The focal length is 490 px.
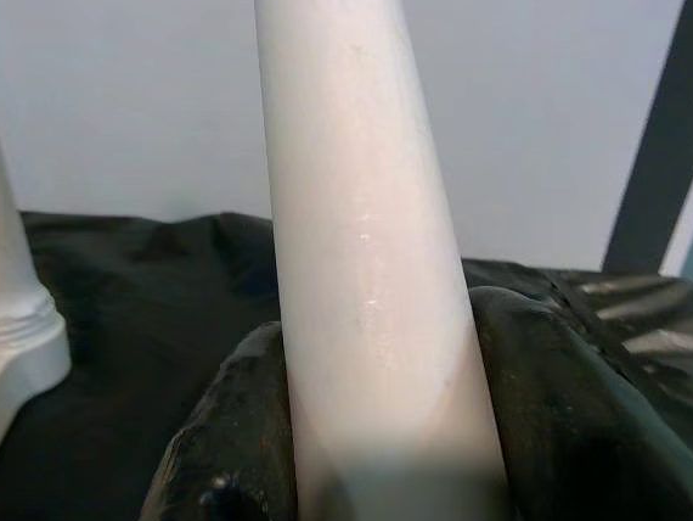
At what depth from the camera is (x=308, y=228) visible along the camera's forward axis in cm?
7.9

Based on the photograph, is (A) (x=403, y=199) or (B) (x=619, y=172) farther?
(B) (x=619, y=172)

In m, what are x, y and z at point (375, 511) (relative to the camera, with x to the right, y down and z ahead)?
(0.004, 0.033, 0.065)

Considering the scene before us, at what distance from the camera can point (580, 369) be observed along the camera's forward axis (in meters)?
0.061

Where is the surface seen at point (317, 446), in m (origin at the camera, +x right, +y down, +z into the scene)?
(-0.004, 0.026, 0.069)

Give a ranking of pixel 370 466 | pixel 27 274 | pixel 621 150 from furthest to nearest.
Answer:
pixel 621 150 > pixel 27 274 > pixel 370 466

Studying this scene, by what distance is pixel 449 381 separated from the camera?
0.235 ft

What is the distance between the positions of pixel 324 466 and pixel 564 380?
34 mm

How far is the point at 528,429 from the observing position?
2.51 inches

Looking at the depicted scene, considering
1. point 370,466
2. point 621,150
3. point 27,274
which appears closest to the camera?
point 370,466

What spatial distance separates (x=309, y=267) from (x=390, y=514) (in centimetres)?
3.7

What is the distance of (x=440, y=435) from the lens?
0.221ft

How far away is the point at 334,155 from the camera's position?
8.1 centimetres

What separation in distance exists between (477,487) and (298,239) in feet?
0.148

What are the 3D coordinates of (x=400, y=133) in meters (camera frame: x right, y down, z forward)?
(0.009, -0.022, 0.084)

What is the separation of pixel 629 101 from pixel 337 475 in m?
0.588

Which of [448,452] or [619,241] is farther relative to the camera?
[619,241]

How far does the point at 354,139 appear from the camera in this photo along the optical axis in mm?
81

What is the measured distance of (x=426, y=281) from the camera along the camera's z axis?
0.076 metres

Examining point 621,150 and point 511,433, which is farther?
point 621,150

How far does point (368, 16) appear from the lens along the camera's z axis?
9.0 cm
